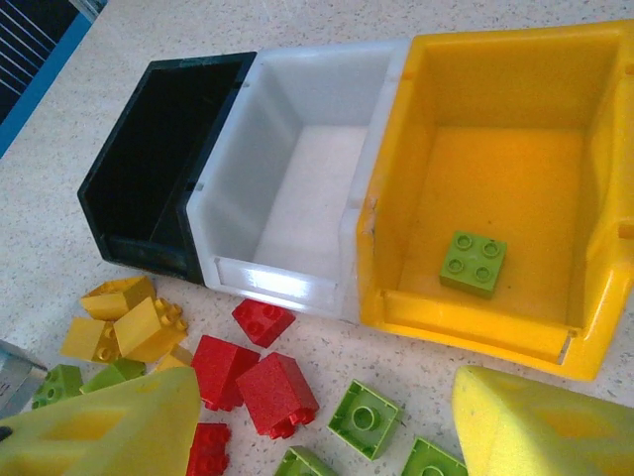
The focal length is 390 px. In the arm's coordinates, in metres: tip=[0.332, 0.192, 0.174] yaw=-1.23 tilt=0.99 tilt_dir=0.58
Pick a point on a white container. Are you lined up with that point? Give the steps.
White container: at (297, 198)
Spot straight below the gripper: (417, 420)
Offset right in the image ≈ -0.077 m
Offset up in the image ≈ 0.172 m
Image right, in the arm's axes = (cos(yaw), sin(yaw)) = (cos(-1.23), sin(-1.23)) = (0.334, -0.942)
Image up, in the arm's axes = (-sin(yaw), cos(yaw)) = (0.942, 0.334)
Move = offset right × image right + offset up × image up = -0.077 × (0.334, -0.942) + 0.172 × (0.942, 0.334) = (0.136, 0.130) m
New position = tip + move = (0.332, 0.192) + (0.136, 0.130) = (0.468, 0.322) m
Length of the move = √(0.136² + 0.130²) = 0.188 m
Lined up (within 0.02 m)? 0.188 ≥ 0.02, so no
